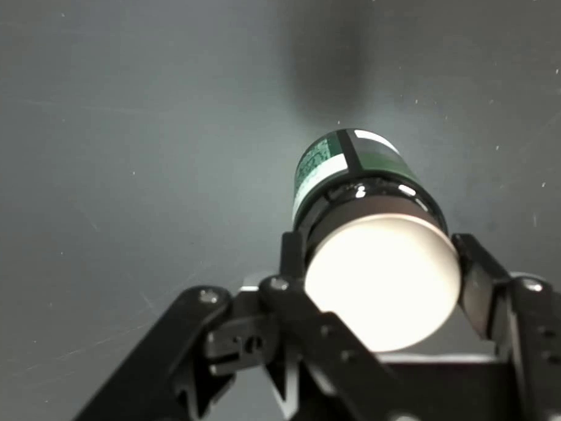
How far does the camera sit from the bottle at [382, 164]? Report lengths in mm. Digits only. 185
When you look at this photo, can you tell me which of the two, the surface at [144, 353] or the table at [149, 140], is positioned farther away from the camera that took it? table at [149, 140]
Please tell me whether the surface at [440, 65] or the surface at [325, 305] is farther from the camera. surface at [440, 65]
How far from the camera would you say the surface at [24, 259] is? Report lengths in mm. Digits only. 435
Estimate depth: the surface at [467, 10]. Report lengths in mm. Digits only. 336
Guess how far the surface at [185, 276] is from the lens. Report lengths in mm. Digits only. 436
Given 180 mm, is the surface at [550, 163] nearer the camera than that? no
